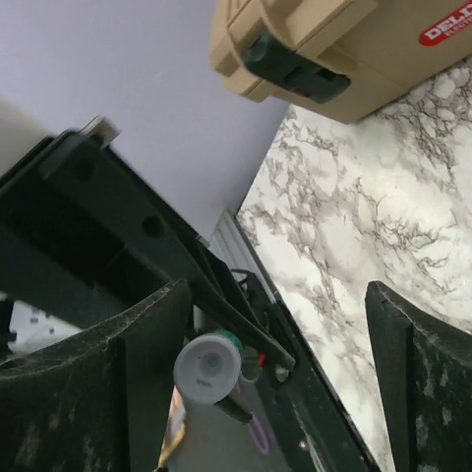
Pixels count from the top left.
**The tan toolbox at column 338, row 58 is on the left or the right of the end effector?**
right

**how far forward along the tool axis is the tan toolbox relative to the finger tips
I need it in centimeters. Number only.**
29.6

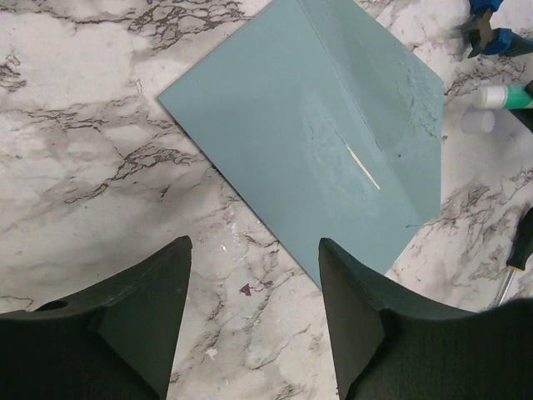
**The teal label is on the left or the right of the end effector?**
right

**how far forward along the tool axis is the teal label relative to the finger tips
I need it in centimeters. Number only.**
14.5

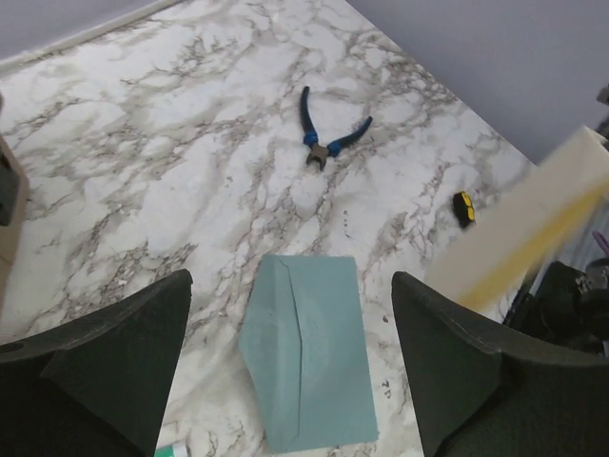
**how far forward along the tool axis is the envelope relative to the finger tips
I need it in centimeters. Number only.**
10.9

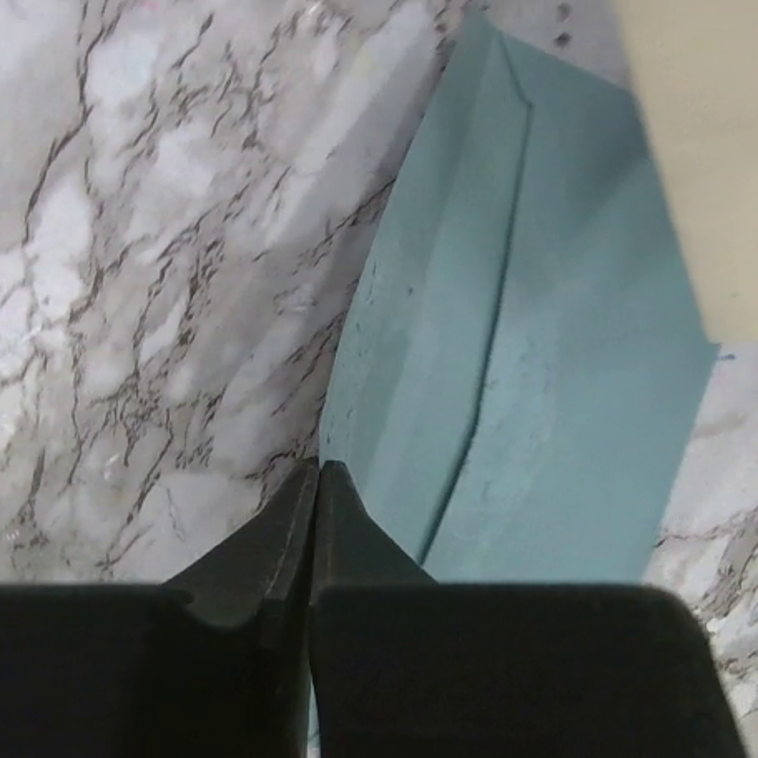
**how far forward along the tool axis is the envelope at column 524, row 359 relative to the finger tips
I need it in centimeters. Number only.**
5.6

